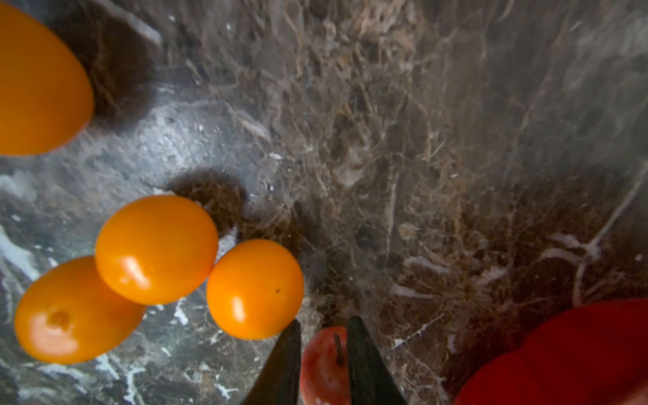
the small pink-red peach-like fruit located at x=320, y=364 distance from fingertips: 1.1 centimetres.
